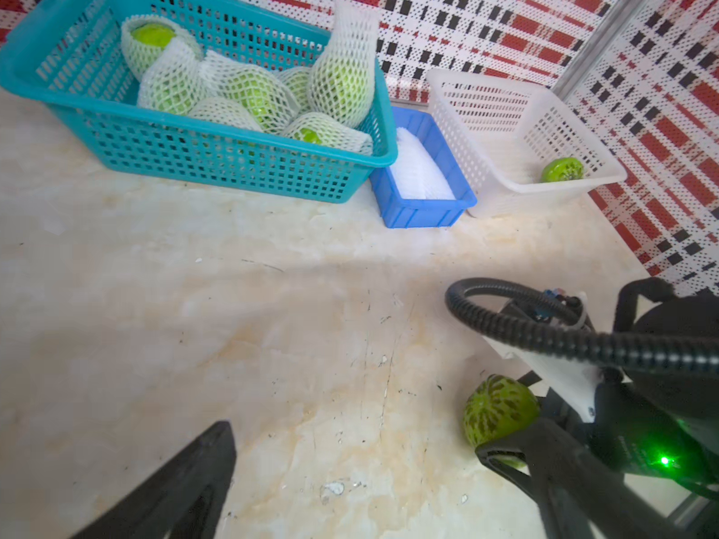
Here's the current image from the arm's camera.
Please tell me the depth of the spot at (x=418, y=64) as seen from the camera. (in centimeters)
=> 62.8 cm
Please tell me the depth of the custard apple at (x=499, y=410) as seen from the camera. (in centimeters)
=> 26.8 cm
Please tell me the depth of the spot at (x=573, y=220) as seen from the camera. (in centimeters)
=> 58.5 cm
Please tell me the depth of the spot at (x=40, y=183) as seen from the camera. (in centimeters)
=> 33.0 cm
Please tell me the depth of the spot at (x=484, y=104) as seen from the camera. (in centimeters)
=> 58.4 cm
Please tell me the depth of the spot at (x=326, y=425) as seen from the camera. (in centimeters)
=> 28.6 cm
